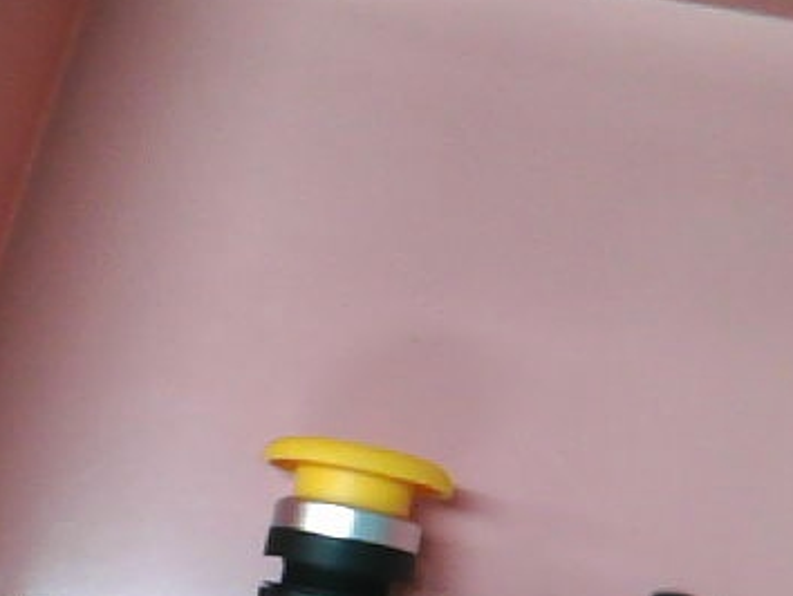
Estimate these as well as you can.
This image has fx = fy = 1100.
wondering how long the yellow cap seen at (337, 471) is
Use millimeters. Number only.
37
How far should the jaws open to grab the yellow cap seen at (337, 471)? Use millimeters. Number only.
12
i need the depth for the yellow cap seen at (337, 471)
Use millimeters. Number only.
213
